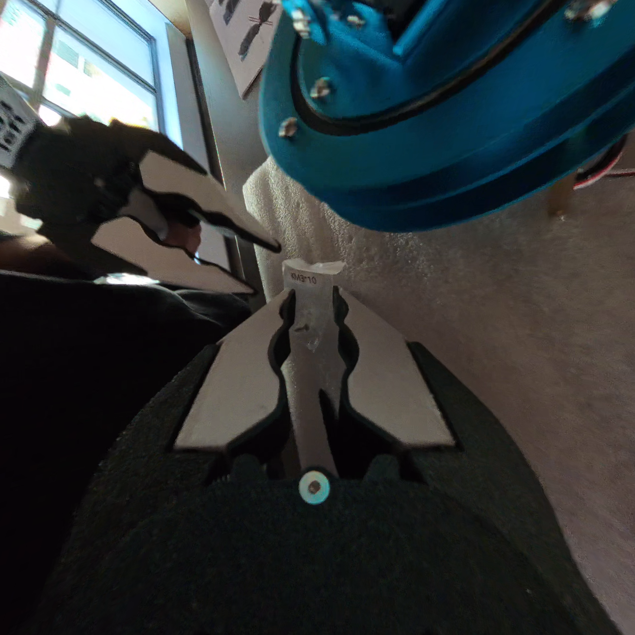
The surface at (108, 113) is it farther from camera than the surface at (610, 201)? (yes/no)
Yes

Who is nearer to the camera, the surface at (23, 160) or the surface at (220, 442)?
The surface at (220, 442)

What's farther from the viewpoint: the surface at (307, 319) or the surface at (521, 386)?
The surface at (307, 319)

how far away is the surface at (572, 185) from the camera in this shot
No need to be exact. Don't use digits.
Eight centimetres

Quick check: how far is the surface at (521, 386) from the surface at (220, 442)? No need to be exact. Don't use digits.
Ten centimetres

